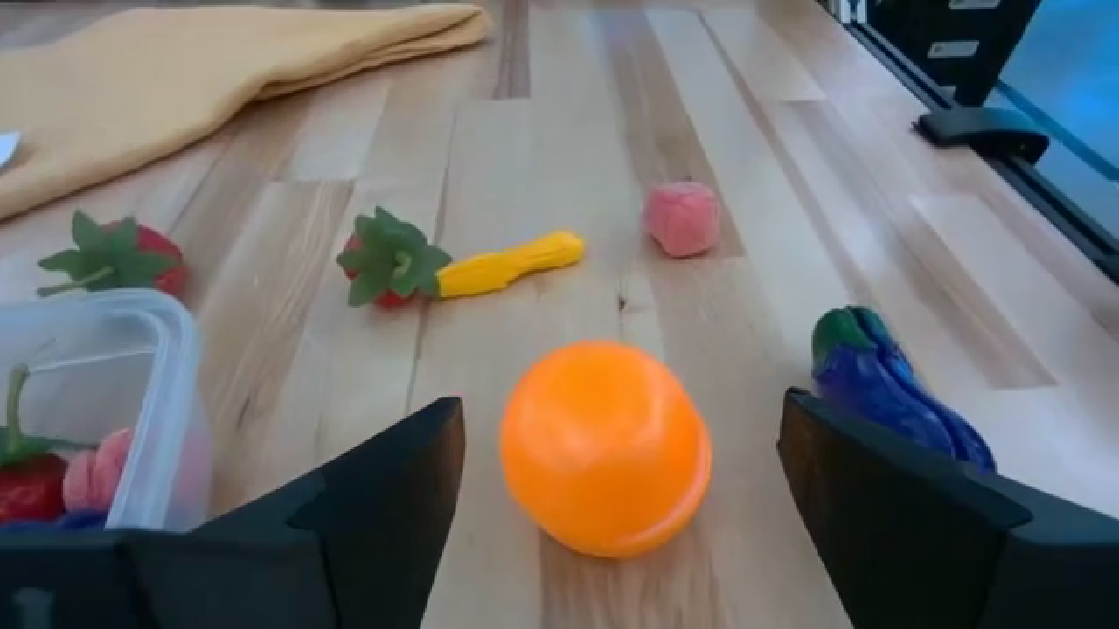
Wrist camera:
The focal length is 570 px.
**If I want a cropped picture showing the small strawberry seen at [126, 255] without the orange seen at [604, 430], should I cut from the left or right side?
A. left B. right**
B. right

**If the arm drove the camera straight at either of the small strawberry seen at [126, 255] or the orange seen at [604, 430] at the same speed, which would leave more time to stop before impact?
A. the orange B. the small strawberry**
B. the small strawberry

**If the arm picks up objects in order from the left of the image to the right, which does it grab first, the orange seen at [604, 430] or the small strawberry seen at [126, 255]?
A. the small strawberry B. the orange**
A. the small strawberry

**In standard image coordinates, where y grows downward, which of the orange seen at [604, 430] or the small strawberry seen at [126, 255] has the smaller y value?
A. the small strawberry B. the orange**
A. the small strawberry

